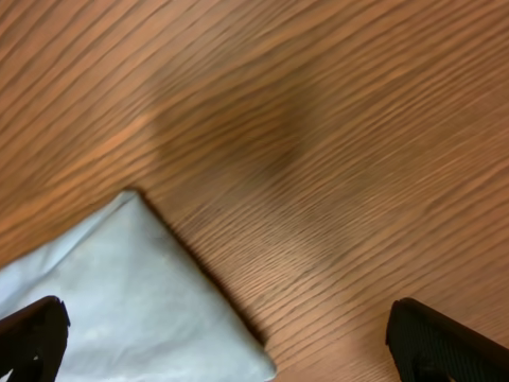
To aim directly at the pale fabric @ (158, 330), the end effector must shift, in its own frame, down.
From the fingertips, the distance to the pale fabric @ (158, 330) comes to 0.206 metres.
